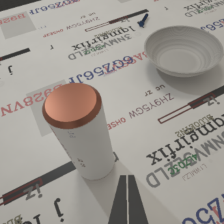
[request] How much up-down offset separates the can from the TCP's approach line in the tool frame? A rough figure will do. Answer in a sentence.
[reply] According to the wrist camera, the can sits relative to the claw's center line at 4 mm up.
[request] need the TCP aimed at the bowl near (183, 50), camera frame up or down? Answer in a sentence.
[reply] In the wrist camera image, pointing straight at the bowl requires the gripper to move up.
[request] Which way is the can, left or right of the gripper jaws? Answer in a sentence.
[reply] In the photo, the can is found to the left of the gripper.
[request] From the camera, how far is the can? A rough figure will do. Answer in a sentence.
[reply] From the lens, the can is about 169 mm away.
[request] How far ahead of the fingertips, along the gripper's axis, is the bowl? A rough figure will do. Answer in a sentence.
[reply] Counting only the direction the gripper points, the bowl is ahead of the jaw tips by 354 mm.
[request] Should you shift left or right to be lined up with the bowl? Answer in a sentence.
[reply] To reach the bowl, the hand has to go right.
